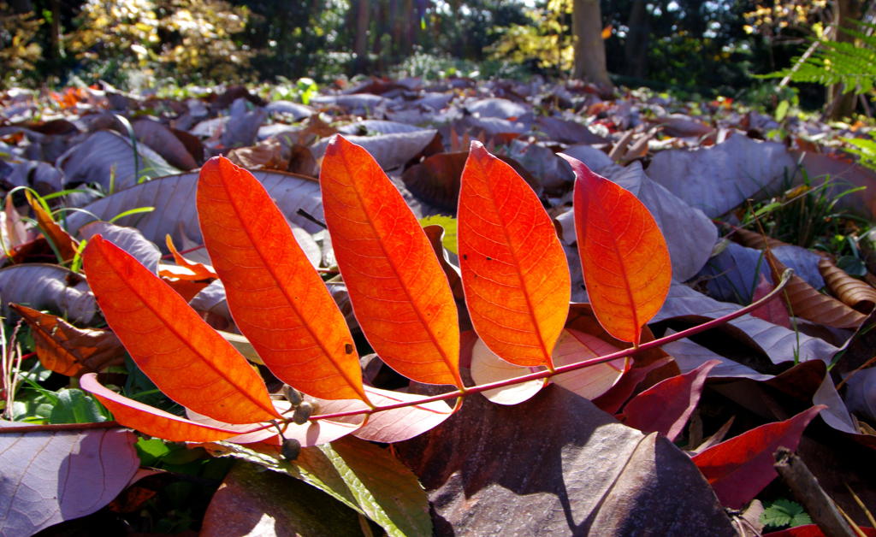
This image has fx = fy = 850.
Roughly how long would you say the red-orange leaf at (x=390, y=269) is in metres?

roughly 0.074 m

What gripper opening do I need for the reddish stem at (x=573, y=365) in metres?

roughly 0.002 m

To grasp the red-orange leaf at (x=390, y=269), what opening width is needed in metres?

roughly 0.026 m

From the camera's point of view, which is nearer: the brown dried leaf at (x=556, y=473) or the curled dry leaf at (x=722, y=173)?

the brown dried leaf

